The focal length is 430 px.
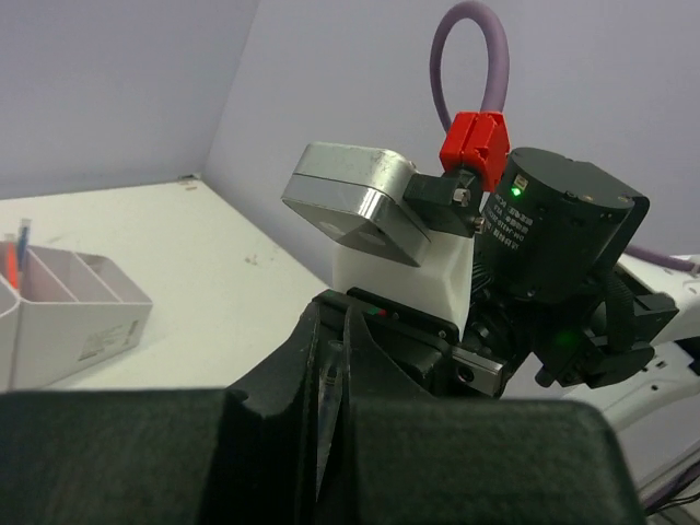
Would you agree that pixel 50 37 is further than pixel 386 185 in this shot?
Yes

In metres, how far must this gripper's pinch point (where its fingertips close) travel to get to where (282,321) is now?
0.559

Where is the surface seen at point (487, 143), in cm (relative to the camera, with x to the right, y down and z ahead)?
(3.7, -3.5, 12.2)

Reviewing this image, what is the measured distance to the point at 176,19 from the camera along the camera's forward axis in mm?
683

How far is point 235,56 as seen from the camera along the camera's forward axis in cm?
83.7

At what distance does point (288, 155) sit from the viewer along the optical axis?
0.857m

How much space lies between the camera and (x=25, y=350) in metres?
0.382

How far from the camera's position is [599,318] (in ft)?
0.759

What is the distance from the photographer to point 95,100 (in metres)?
0.661

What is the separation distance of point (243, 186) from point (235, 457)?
3.069ft

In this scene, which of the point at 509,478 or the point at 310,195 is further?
the point at 310,195

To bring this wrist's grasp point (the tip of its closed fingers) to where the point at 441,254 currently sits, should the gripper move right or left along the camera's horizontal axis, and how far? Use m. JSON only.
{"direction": "right", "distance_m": 0.036}

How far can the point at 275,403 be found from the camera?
71 millimetres

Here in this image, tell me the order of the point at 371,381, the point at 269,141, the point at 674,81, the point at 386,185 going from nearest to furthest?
the point at 371,381
the point at 386,185
the point at 674,81
the point at 269,141

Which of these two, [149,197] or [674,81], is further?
[149,197]

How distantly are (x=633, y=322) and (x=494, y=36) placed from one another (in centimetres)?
17.2

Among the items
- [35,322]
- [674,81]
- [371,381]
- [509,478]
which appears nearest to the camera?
[509,478]

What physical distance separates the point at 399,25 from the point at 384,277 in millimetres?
673

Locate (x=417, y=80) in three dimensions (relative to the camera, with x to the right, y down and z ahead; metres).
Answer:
(0.100, -0.306, 0.702)

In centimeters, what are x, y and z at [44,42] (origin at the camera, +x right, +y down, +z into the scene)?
(-41.1, -29.4, 55.5)

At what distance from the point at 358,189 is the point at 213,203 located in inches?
32.25

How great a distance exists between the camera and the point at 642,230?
0.599 meters

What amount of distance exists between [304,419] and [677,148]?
26.45 inches

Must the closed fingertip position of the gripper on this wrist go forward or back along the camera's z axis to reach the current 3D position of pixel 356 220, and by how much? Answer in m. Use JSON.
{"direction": "back", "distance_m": 0.024}

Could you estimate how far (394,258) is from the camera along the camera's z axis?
5.74 inches

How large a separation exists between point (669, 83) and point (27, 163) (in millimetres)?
909

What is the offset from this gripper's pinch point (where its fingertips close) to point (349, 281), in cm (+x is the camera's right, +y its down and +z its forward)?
(0.5, -1.8, 2.1)
